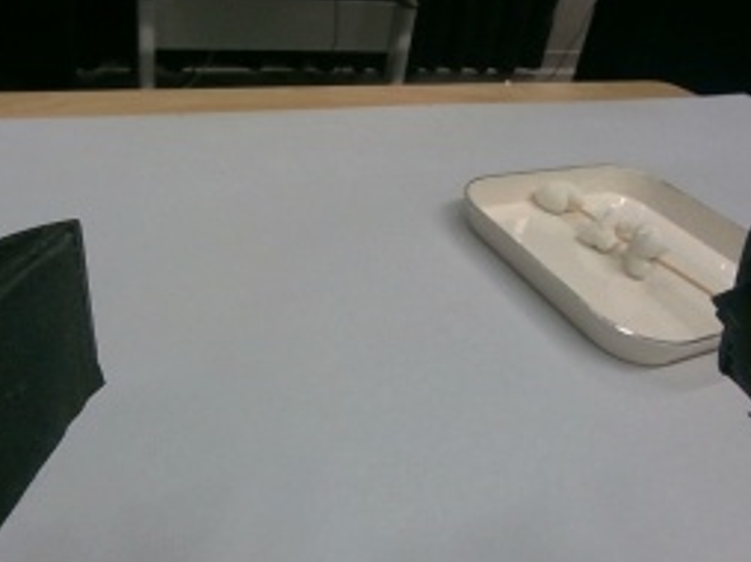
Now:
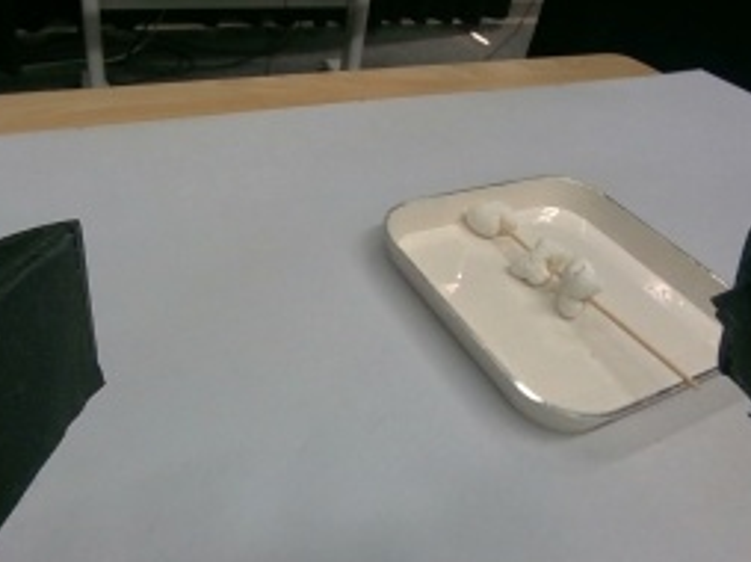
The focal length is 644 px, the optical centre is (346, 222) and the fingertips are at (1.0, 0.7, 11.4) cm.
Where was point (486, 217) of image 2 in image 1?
[555, 194]
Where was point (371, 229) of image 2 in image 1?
[448, 202]
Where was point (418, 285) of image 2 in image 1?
[500, 246]
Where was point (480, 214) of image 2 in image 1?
[549, 192]
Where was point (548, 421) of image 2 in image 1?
[632, 354]
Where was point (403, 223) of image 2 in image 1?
[480, 195]
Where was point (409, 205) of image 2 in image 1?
[485, 180]
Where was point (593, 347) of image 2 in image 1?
[663, 302]
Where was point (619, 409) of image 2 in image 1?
[700, 338]
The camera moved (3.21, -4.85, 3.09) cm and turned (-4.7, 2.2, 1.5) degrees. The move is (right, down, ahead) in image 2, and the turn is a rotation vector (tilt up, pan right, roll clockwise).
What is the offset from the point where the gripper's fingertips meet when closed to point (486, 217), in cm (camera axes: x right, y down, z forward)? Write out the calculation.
Same point in image 1: (555, 194)
Lens distortion: small
With the camera's turn undone = (555, 194) rotated by (4.7, -2.2, -1.5) degrees = (528, 136)
Disparity in y = 136 − 217 = -81 px
Pixels from centre = 136 − 222 = -86 px
Depth = (focal length × move down − pixels from centre × move ahead) ÷ disparity = (644 × (-4.85) − (-86) × 3.09) ÷ (-81) = (-3123.4 − (-265.74)) ÷ (-81) = -2857.66 ÷ (-81) = 35.3 cm
Right of the camera = (x − centre x) × depth ÷ focal length = (486 − 346) × 35.3 ÷ 644 = 7.7 cm
Down from the camera = (y − centre y) × depth ÷ focal length = (217 − 222) × 35.3 ÷ 644 = -0.3 cm
Offset = (right, down, depth) − fingertips = (7.7, -0.3, 35.3) − (1.0, 0.7, 11.4) = (6.7, -1.0, 23.9) cm
Between the fingers? no
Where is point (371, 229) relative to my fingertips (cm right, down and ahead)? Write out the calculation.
Same point in image 1: (448, 202)
Lens distortion: small
With the camera's turn undone = (448, 202) rotated by (4.7, -2.2, -1.5) degrees = (422, 147)
Disparity in y = 147 − 229 = -82 px
Pixels from centre = 147 − 222 = -75 px
Depth = (focal length × move down − pixels from centre × move ahead) ÷ disparity = (644 × (-4.85) − (-75) × 3.09) ÷ (-82) = (-3123.4 − (-231.75)) ÷ (-82) = -2891.65 ÷ (-82) = 35.3 cm
Right of the camera = (x − centre x) × depth ÷ focal length = (371 − 346) × 35.3 ÷ 644 = 1.4 cm
Down from the camera = (y − centre y) × depth ÷ focal length = (229 − 222) × 35.3 ÷ 644 = 0.4 cm
Offset = (right, down, depth) − fingertips = (1.4, 0.4, 35.3) − (1.0, 0.7, 11.4) = (0.4, -0.3, 23.9) cm
Between the fingers? no
